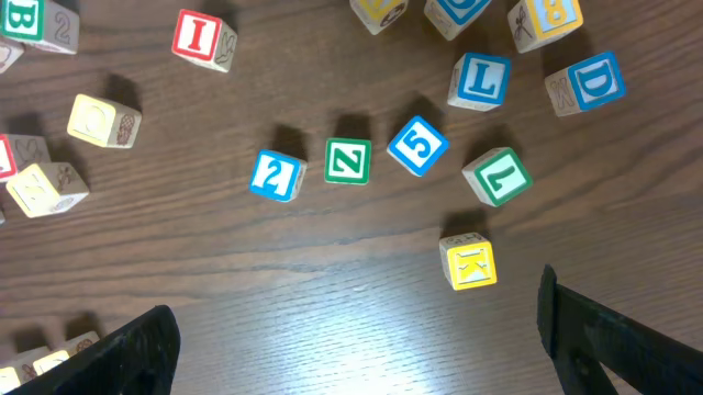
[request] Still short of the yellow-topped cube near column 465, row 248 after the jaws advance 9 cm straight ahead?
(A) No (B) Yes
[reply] (B) Yes
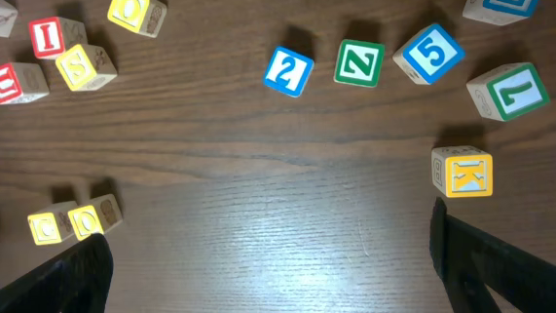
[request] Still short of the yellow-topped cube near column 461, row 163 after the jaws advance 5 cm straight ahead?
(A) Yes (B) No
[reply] (A) Yes
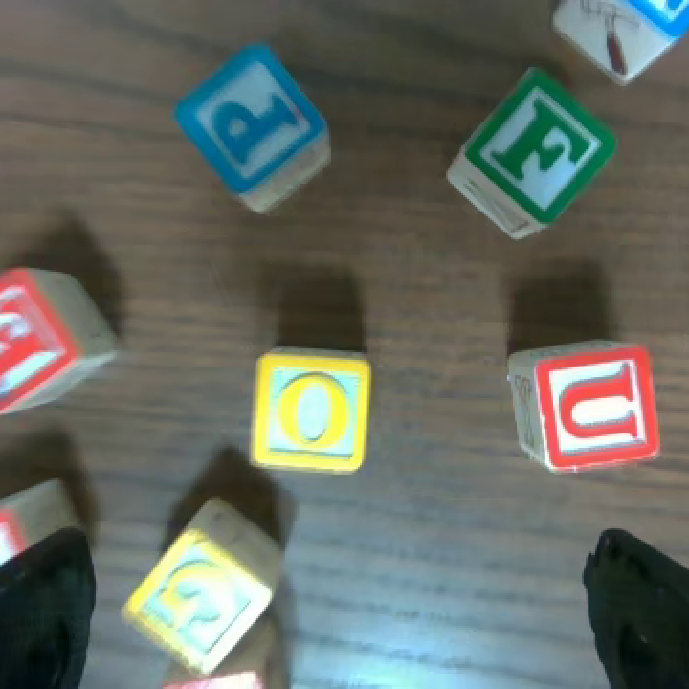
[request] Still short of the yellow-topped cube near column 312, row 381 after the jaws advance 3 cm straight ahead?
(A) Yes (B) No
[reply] (A) Yes
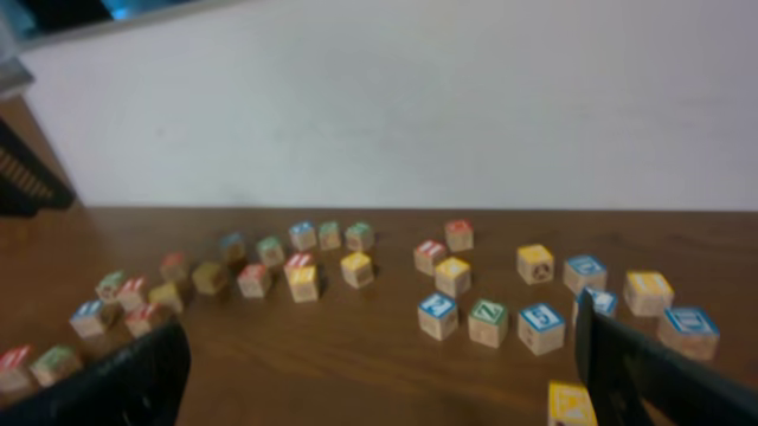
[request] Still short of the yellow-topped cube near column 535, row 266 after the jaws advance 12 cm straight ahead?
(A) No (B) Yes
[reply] (B) Yes
